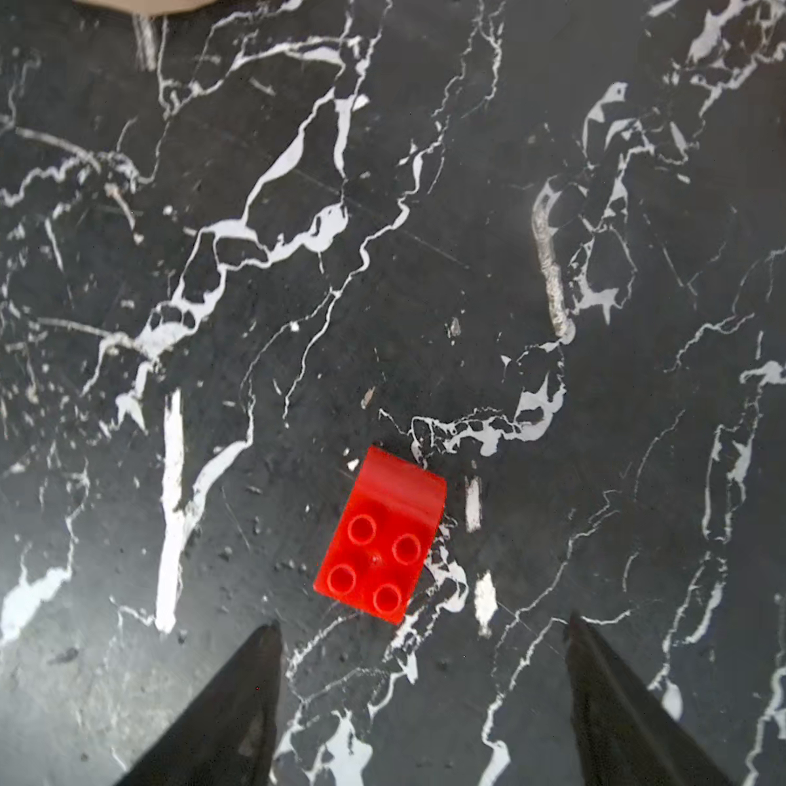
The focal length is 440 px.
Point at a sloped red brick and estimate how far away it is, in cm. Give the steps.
Position in the image: (380, 545)
Endpoints: (340, 517), (428, 553)
Span in pixels = √((428 − 340)² + (553 − 517)²) = 95 px
True span ≈ 3.1 cm
Distance from the camera = focal length × true span ÷ span in pixels = 440 × 3.1 ÷ 95 = 14.4 cm
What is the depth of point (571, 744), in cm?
17.3
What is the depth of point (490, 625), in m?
0.172
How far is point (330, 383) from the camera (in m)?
0.169
